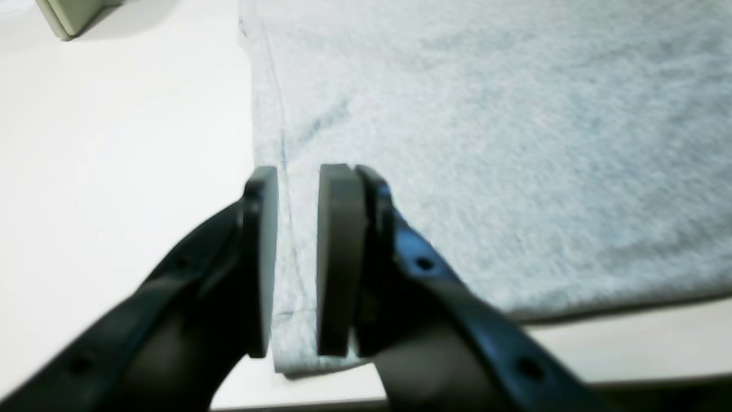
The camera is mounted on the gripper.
> What is the Euclidean distance between point x=306, y=5 and point x=223, y=124?
A: 18.3 cm B: 27.0 cm
A
> What is the Euclidean distance between point x=328, y=369 and point x=290, y=329?
A: 7.3 cm B: 12.4 cm C: 4.3 cm D: 2.5 cm
D
> What is the Euclidean distance between point x=158, y=195 and point x=199, y=183?
A: 1.6 cm B: 10.6 cm C: 5.6 cm D: 3.0 cm
D
